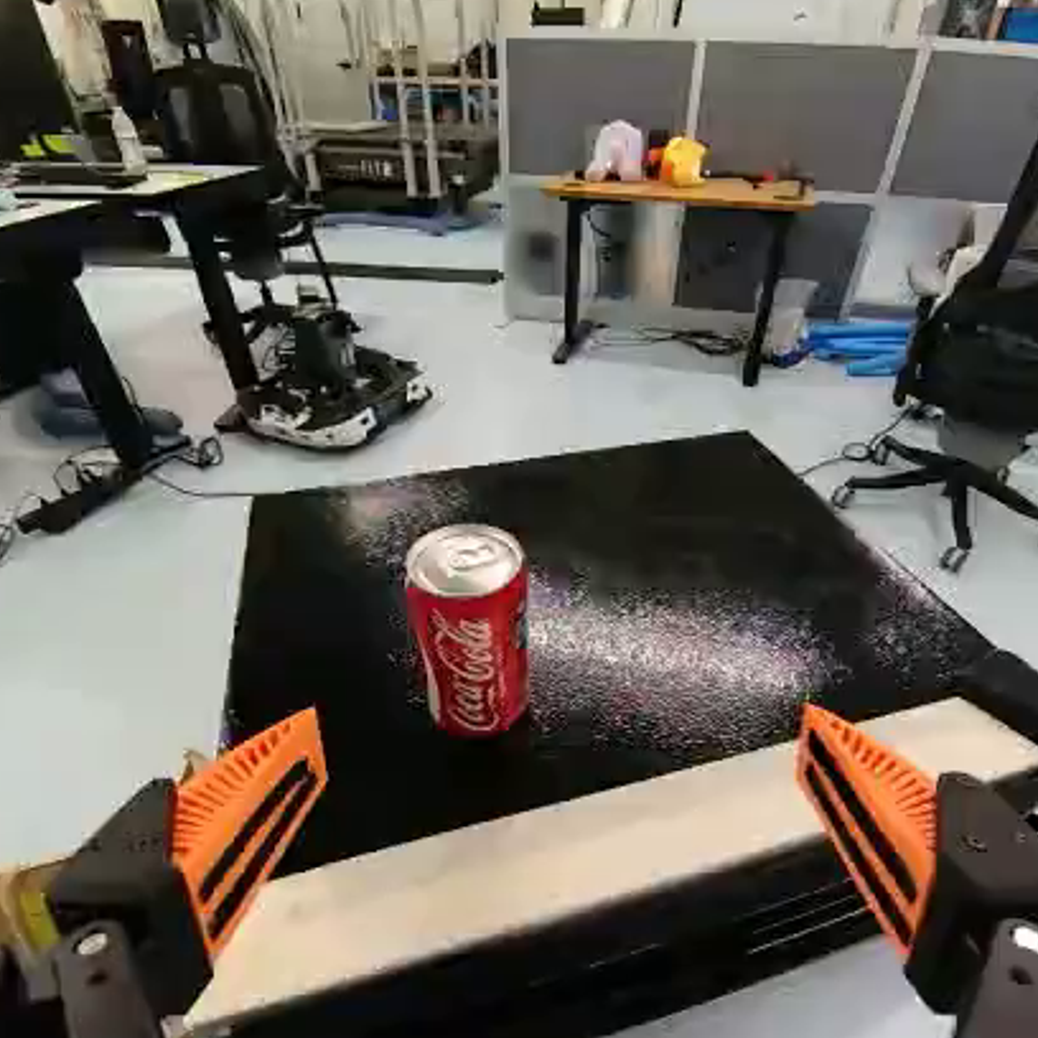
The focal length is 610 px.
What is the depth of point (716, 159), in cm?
261.0
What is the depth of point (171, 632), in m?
1.49
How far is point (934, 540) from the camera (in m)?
1.84
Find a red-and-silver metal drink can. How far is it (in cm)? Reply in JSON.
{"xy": [464, 568], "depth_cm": 28.0}
